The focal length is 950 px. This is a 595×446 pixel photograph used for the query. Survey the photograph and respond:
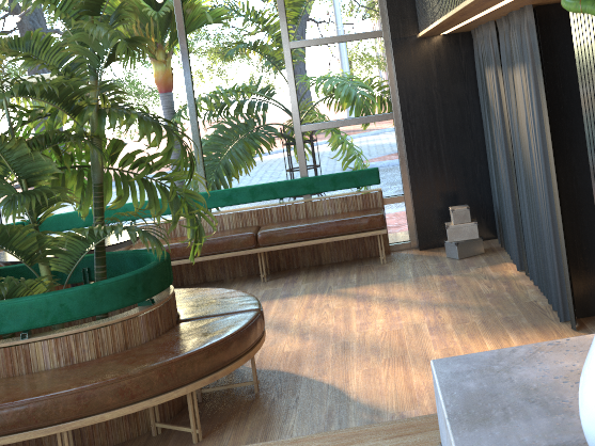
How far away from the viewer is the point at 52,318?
5.18 meters

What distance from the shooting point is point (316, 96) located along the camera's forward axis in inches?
363

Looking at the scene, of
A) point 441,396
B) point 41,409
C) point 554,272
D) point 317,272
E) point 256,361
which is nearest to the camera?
point 441,396

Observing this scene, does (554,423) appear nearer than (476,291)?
Yes

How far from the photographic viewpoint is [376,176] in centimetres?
911

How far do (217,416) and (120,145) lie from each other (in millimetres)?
1741

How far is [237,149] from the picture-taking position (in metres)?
9.35

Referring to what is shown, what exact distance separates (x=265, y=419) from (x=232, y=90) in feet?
15.2

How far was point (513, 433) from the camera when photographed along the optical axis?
1349mm

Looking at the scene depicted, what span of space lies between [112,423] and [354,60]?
4.84m

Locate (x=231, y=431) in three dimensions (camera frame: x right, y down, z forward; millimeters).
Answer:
(-319, 1057, 5208)

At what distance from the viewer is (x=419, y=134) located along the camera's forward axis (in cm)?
899

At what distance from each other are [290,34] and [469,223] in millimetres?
2546

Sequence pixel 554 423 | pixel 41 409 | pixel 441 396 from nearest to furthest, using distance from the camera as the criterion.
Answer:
pixel 554 423 → pixel 441 396 → pixel 41 409

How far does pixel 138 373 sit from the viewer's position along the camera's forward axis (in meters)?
4.86

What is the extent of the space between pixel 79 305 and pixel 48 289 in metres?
0.66

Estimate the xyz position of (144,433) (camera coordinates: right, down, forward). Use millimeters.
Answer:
(-782, 1094, 5430)

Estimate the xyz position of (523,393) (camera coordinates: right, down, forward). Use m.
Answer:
(0.35, 0.26, 1.49)

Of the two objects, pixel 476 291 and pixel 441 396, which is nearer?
pixel 441 396

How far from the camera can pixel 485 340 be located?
19.5 feet

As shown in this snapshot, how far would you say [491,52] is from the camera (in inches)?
289

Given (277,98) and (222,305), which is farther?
(277,98)

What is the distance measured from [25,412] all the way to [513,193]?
4.16 metres
